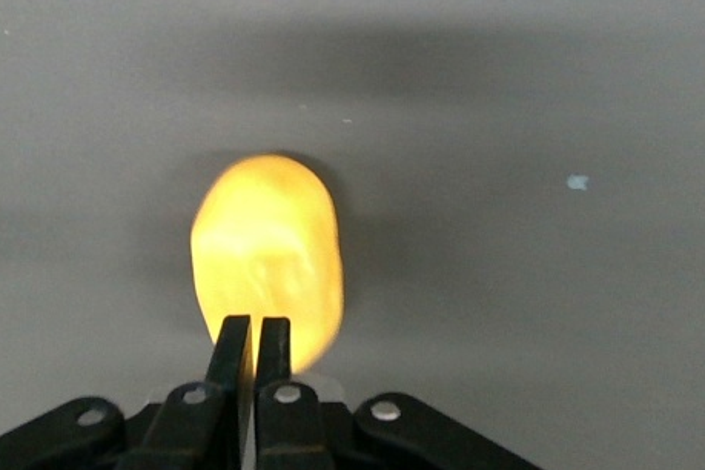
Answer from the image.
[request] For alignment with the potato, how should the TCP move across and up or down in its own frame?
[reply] right 0.001 meters and up 0.022 meters
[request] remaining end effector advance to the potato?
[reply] around 0.044 meters
